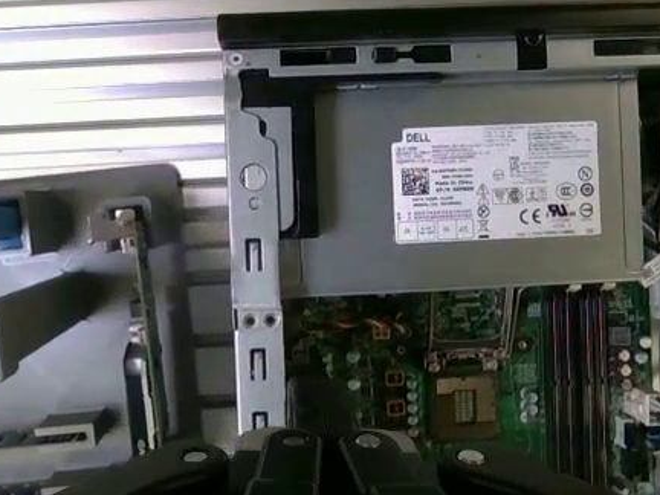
From point x=578, y=38 to the ram at x=144, y=327 it is 0.23 meters.
The distance separating point x=511, y=35 and point x=113, y=475 is roughly 0.19 meters.
The ram at x=144, y=327 lies at roughly 0.29 meters from the camera.
For point x=113, y=475 versus point x=72, y=378, the deeper object is point x=72, y=378.
Point x=191, y=326 has a depth from the camera of 0.38 meters.
